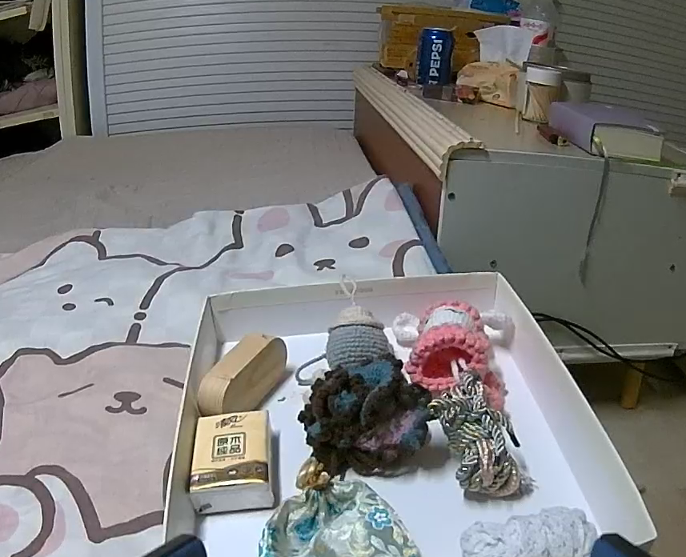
lens-to-white shallow tray at (559, 378) distance (meters):
0.406
farther from viewpoint the wooden case at (241, 371) vs the Pepsi can at (435, 61):
Pepsi can
true distance the Pepsi can at (435, 61) to the blue brocade pouch at (339, 544) (meters):
0.886
the white shallow tray at (559, 378) → the wooden case at (241, 371) length (meters):
0.233
measured depth of the blue brocade pouch at (339, 544) (meters):
0.302
the dark yarn flower at (363, 416) / the grey crochet doll at (358, 342) distance (meters):
0.088
the grey crochet doll at (358, 342) camera distance (meters):
0.453
the dark yarn flower at (363, 416) distance from viewpoint (meters):
0.374
